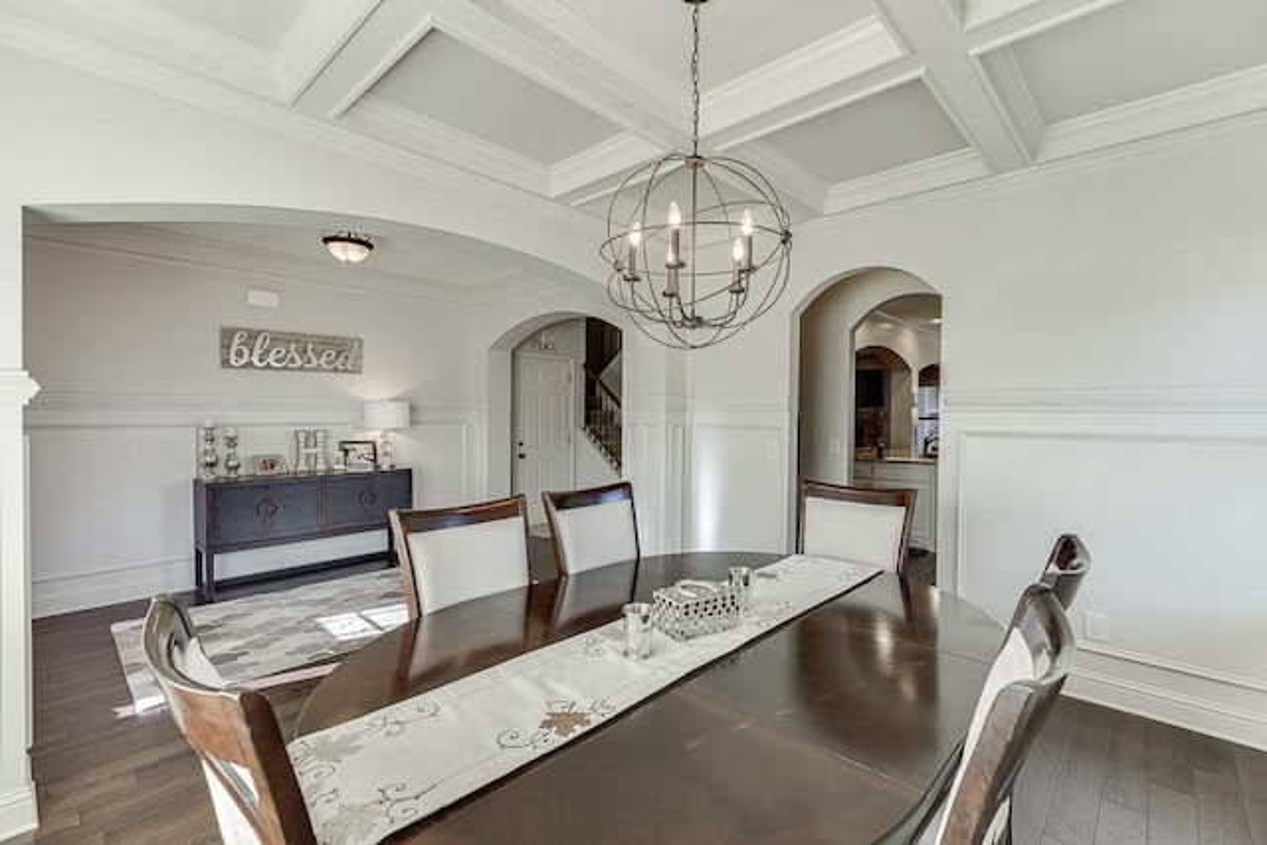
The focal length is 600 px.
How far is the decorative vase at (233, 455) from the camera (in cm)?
448.0
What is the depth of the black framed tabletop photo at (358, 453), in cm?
521.1
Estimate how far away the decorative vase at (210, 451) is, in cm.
441.0
